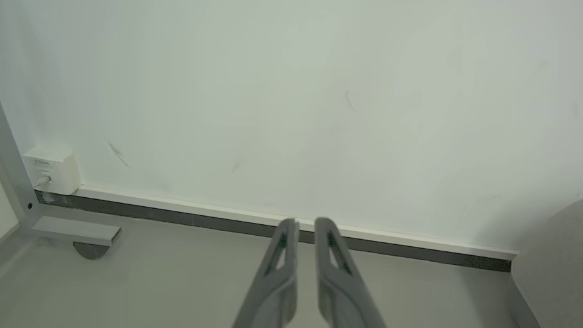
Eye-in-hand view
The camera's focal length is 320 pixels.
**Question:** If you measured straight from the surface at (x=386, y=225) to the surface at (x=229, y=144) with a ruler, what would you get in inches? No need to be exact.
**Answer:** 17 in

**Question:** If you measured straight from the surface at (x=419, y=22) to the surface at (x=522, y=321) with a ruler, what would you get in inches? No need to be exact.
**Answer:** 24 in

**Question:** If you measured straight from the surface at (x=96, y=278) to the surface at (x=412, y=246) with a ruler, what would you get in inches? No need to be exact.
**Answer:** 29 in

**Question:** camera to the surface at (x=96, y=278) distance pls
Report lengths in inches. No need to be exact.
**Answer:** 24 in

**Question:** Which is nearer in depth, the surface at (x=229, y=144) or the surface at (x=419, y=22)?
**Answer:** the surface at (x=419, y=22)

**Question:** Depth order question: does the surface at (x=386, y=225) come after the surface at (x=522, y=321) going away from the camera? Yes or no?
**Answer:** yes

